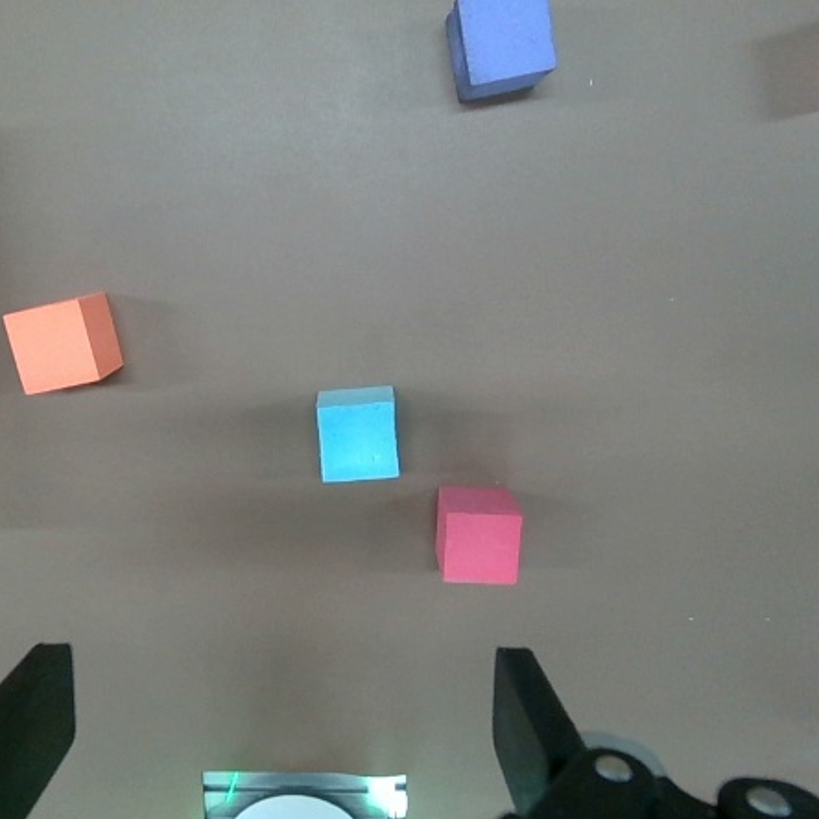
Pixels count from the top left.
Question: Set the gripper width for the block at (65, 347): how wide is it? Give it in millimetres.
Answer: about 77 mm

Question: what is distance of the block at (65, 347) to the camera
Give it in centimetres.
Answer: about 53 cm

